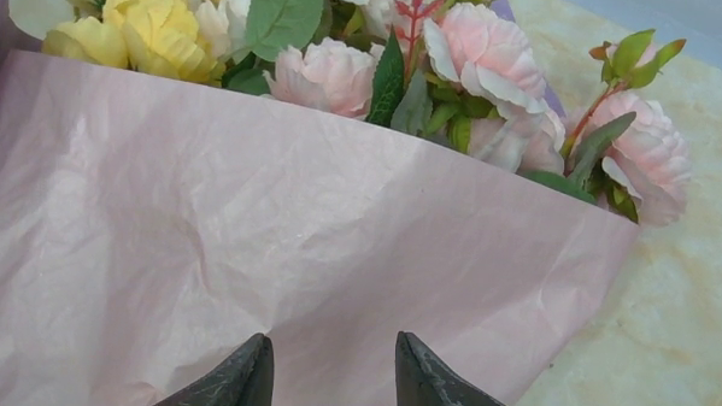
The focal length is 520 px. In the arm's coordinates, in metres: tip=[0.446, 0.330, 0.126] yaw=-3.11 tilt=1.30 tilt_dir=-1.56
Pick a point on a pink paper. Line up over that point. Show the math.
Pink paper: pixel (171, 217)
Going straight down, the gripper lands at: (324, 385)
Error right in the image ≈ -0.057 m
Error up in the image ≈ 0.053 m
Image right, in the arm's axes = (cos(yaw), sin(yaw)) = (cos(-3.11), sin(-3.11)) = (-1.000, -0.032)
Image up, in the arm's axes = (-sin(yaw), cos(yaw)) = (0.032, -1.000)
Move = error right × image right + error up × image up = -0.057 × (-1.000, -0.032) + 0.053 × (0.032, -1.000) = (0.059, -0.051) m
Target = tip + move = (0.446, 0.330) + (0.059, -0.051) = (0.505, 0.279) m
Length of the move = √(0.059² + (-0.051)²) = 0.078 m
Already lined up (within 0.02 m)? 0.078 ≥ 0.02, so no
